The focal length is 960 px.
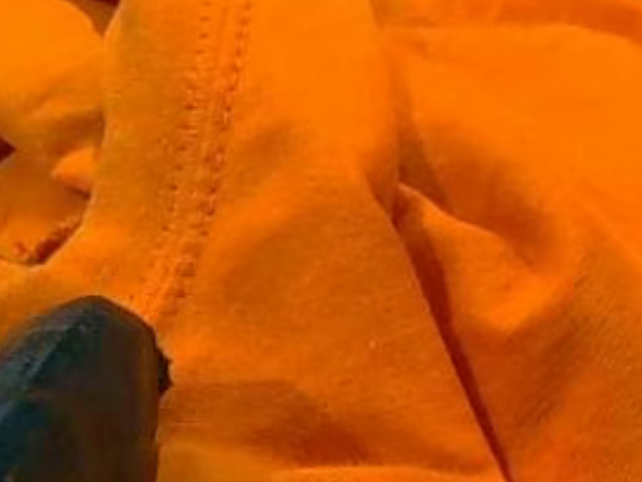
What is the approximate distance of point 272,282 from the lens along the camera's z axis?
0.11 m

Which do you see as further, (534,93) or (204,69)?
(534,93)

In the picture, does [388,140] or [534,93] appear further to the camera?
[534,93]

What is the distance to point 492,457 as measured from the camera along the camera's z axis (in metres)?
0.10

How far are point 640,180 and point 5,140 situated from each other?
84 millimetres

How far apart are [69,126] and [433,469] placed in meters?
0.06

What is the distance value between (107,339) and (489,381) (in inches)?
1.57

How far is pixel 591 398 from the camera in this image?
98mm

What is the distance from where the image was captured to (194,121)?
11.5cm

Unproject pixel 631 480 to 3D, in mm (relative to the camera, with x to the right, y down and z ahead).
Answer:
(32, 25, 94)

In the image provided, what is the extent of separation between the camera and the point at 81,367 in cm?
8.5

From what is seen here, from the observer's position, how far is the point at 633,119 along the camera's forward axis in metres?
0.14

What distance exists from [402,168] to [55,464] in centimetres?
6.0

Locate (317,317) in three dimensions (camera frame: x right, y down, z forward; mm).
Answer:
(0, 9, 106)

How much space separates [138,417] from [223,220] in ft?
0.09

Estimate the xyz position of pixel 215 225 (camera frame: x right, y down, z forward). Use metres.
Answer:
(-0.011, -0.001, 0.110)

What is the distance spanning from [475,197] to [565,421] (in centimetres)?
3.0

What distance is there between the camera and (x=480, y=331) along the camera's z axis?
0.10m

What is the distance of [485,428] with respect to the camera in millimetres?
102

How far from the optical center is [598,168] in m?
0.12

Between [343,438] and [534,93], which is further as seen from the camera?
[534,93]
